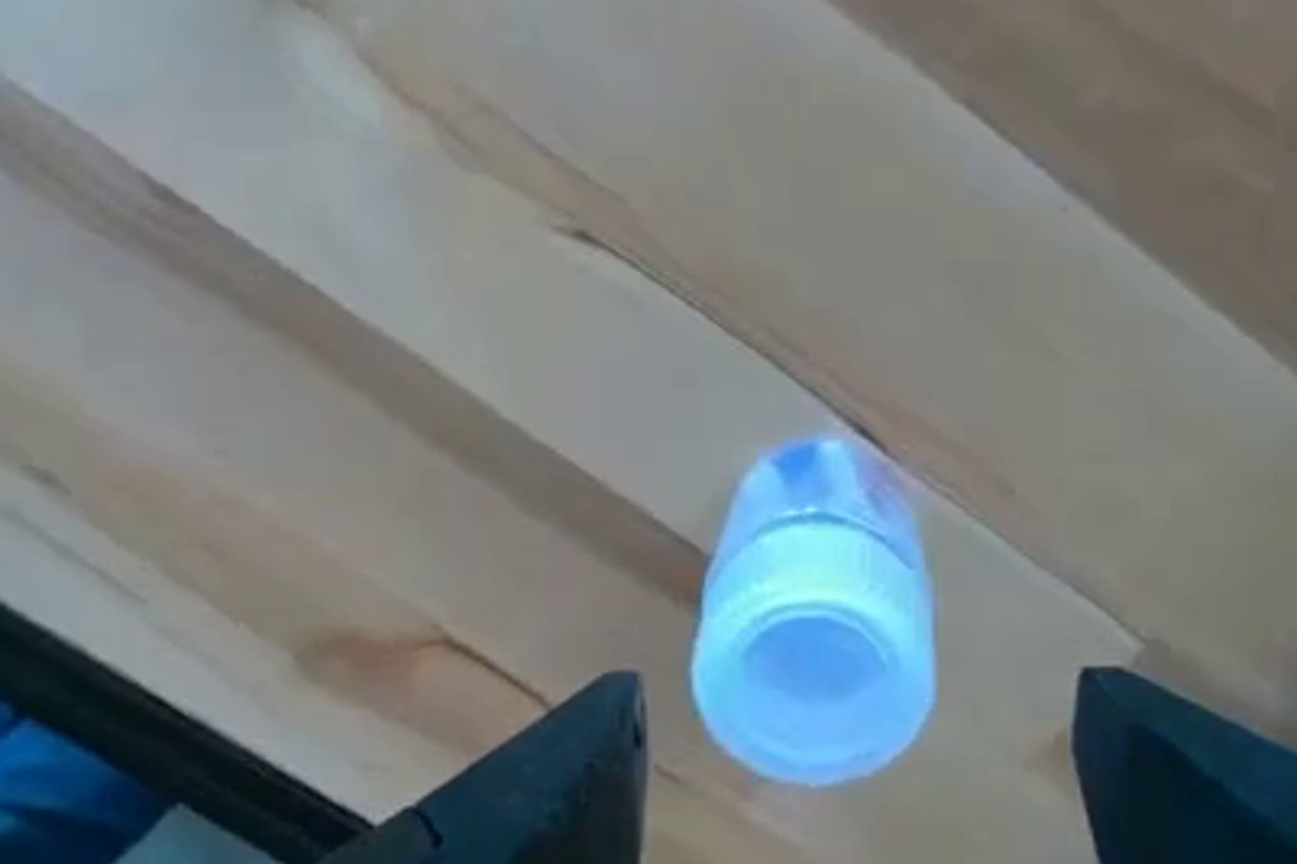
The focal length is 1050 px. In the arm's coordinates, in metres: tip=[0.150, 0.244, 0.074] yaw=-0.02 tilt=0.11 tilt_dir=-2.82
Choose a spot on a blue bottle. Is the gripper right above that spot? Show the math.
Blue bottle: pixel (816, 609)
Going straight down, the gripper lands at: (880, 591)
Offset right in the image ≈ -0.008 m
Offset up in the image ≈ -0.002 m
Image right, in the arm's axes = (cos(yaw), sin(yaw)) = (cos(-0.02), sin(-0.02)) = (1.000, -0.020)
Image up, in the arm's axes = (-sin(yaw), cos(yaw)) = (0.020, 1.000)
Move = offset right * image right + offset up * image up = -0.008 * (1.000, -0.020) + (-0.002) * (0.020, 1.000) = (-0.008, -0.002) m
Target = tip + move = (0.150, 0.244) + (-0.008, -0.002) = (0.142, 0.242) m
Length of the move = sqrt((-0.008)^2 + (-0.002)^2) = 0.008 m
Lined up (within 0.02 m)? 0.008 < 0.02, so yes
